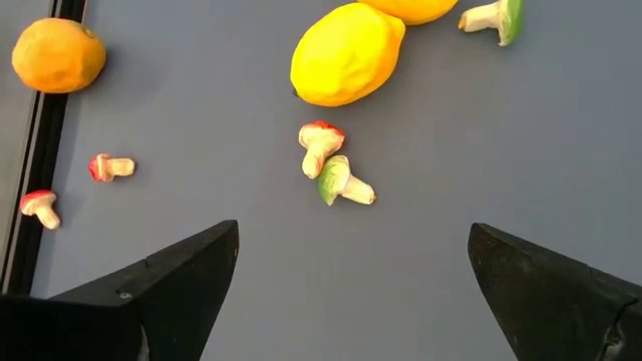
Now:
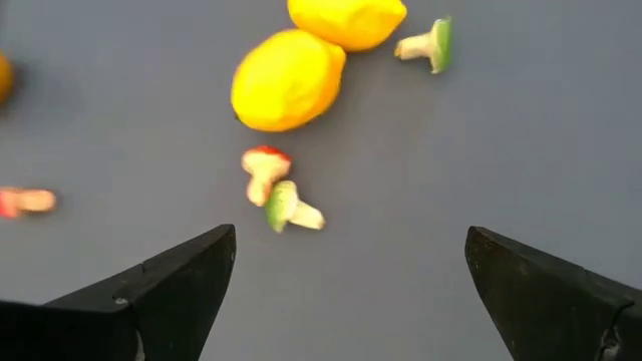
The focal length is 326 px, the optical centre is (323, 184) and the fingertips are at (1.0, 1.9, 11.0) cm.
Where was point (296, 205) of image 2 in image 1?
[347, 179]
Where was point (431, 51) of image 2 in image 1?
[500, 22]
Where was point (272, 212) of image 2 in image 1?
[324, 185]
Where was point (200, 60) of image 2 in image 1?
[263, 38]
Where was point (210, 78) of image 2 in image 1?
[272, 56]
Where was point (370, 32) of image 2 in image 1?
[433, 3]
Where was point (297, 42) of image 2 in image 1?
[356, 16]
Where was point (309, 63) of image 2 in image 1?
[367, 37]
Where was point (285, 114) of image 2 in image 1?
[341, 89]
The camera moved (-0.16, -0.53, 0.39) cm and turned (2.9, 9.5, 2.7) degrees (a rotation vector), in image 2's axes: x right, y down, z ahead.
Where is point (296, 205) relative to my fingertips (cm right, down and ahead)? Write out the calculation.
Match in image 1: (347, 179)
Lens distortion: small
Corrected for the turn = (347, 179) rotated by (-2.9, -9.5, -2.7) degrees = (293, 196)
Shift in y = 196 − 205 = -9 px, too small to triangulate
Depth ≈ 19.6 cm
Right of the camera = (x − centre x) × depth ÷ focal length = (296 − 323) × 19.6 ÷ 326 = -1.6 cm
Down from the camera = (y − centre y) × depth ÷ focal length = (205 − 184) × 19.6 ÷ 326 = 1.3 cm
Offset = (right, down, depth) − fingertips = (-1.6, 1.3, 19.6) − (1.0, 1.9, 11.0) = (-2.6, -0.6, 8.6) cm
Is that point where the fingertips would close? no
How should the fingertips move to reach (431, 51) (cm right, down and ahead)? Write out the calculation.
Match in image 1: (500, 22)
Lens distortion: small
Corrected for the turn = (500, 22) rotated by (-2.9, -9.5, -2.7) degrees = (426, 46)
Shift in x = 426 − 431 = -5 px, too small to triangulate
Depth ≈ 18.7 cm
Right of the camera = (x − centre x) × depth ÷ focal length = (431 − 323) × 18.7 ÷ 326 = 6.2 cm
Down from the camera = (y − centre y) × depth ÷ focal length = (51 − 184) × 18.7 ÷ 326 = -7.6 cm
Offset = (right, down, depth) − fingertips = (6.2, -7.6, 18.7) − (1.0, 1.9, 11.0) = (5.2, -9.5, 7.7) cm
Is that point where the fingertips would close? no
